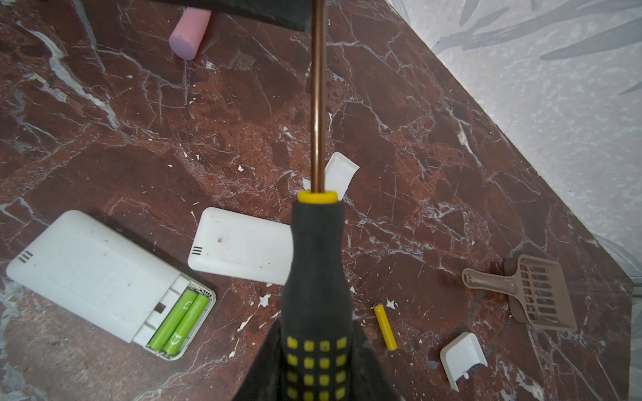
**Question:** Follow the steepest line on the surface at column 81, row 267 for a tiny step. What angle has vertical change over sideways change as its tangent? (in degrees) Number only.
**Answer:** 1

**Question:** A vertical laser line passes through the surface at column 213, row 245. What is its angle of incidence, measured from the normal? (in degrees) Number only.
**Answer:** 2

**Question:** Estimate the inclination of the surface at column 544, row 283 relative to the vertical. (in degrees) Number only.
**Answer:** 78

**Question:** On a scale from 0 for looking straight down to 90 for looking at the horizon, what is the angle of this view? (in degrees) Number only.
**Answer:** 27

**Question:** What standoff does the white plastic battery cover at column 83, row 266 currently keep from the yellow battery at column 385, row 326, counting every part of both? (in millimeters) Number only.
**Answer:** 159

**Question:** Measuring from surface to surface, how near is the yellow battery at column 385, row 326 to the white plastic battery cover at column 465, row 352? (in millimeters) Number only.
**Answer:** 63

